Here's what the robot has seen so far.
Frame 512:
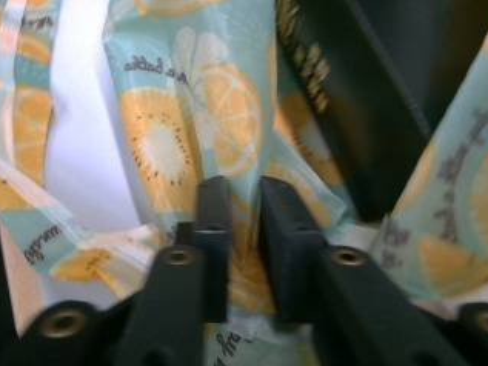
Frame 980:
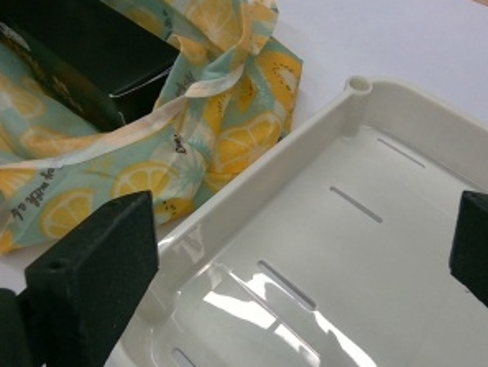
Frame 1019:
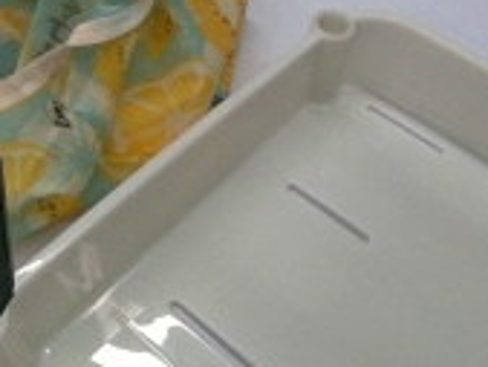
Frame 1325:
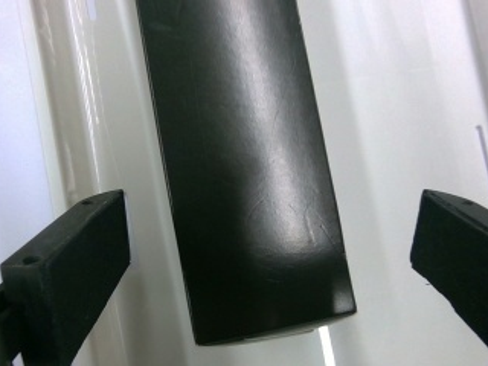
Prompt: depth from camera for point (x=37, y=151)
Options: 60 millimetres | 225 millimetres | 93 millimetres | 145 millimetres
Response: 145 millimetres

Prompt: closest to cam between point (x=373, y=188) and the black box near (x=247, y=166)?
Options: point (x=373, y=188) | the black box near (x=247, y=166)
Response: the black box near (x=247, y=166)

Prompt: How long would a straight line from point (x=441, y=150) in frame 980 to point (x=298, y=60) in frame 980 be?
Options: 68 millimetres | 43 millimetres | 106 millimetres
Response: 106 millimetres

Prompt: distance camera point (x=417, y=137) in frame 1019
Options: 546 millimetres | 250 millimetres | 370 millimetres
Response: 250 millimetres

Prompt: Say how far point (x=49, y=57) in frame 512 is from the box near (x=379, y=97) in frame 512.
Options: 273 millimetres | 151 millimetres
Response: 151 millimetres

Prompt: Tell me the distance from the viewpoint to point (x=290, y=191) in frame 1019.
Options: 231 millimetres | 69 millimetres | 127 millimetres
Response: 231 millimetres

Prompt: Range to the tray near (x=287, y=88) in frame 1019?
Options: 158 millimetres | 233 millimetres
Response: 233 millimetres

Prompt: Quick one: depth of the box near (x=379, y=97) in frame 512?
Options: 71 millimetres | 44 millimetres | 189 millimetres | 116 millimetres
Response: 116 millimetres

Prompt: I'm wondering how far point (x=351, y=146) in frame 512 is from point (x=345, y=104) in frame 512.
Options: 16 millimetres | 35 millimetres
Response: 16 millimetres

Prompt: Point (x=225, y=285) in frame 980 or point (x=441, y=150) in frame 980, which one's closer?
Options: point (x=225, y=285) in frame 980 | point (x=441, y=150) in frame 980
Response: point (x=225, y=285) in frame 980

